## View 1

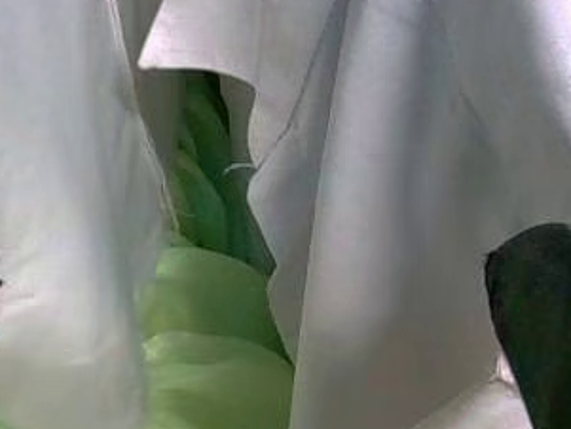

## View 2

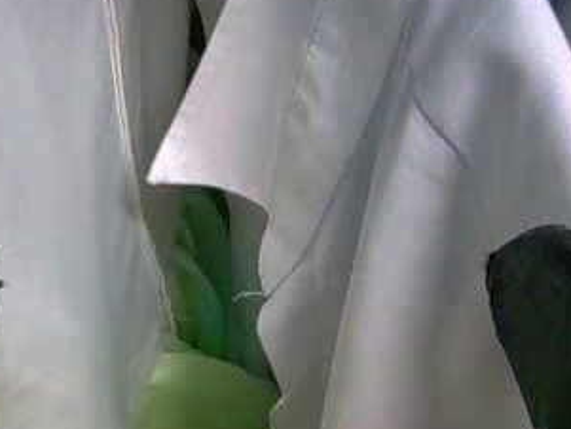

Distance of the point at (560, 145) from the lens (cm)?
roughly 16.9 centimeters
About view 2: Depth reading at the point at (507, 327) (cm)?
roughly 10.5 centimeters
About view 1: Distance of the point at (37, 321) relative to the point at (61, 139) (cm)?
roughly 6.0 centimeters
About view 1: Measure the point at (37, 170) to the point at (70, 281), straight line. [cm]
roughly 4.8 centimeters
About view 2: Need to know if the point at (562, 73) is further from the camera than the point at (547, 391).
yes
